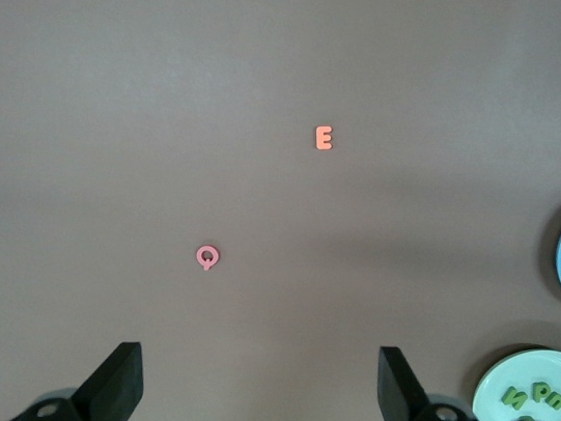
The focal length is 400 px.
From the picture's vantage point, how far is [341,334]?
63.3 centimetres

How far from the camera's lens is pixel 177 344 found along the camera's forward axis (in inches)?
25.47

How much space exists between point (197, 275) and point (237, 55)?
32.8 cm

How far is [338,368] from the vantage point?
64.5 centimetres

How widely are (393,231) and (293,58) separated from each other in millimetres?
287

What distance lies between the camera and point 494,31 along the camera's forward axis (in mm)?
537

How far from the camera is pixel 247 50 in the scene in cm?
55.3

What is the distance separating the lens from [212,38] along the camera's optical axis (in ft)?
1.809

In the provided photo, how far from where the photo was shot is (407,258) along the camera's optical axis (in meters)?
0.605

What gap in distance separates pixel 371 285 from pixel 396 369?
0.502 meters

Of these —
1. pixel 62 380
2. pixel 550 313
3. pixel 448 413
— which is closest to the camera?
pixel 448 413

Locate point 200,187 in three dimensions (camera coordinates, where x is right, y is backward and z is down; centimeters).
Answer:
(-11.7, -59.3, -3.4)

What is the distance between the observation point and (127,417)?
5.30 inches

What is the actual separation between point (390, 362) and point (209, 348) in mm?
562

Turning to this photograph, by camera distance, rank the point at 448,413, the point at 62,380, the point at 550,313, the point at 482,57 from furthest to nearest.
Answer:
the point at 62,380 > the point at 550,313 > the point at 482,57 > the point at 448,413

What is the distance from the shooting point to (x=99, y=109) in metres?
0.576

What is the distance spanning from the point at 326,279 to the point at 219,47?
0.370 meters

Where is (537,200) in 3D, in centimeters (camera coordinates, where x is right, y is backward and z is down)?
(37.8, -58.1, -1.4)

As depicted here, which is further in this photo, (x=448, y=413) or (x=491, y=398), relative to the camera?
(x=491, y=398)

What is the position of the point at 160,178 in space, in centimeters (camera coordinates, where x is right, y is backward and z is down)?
(-17.6, -59.3, -4.6)

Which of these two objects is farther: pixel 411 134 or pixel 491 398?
pixel 491 398

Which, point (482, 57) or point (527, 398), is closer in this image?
point (482, 57)

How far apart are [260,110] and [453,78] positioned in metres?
0.271
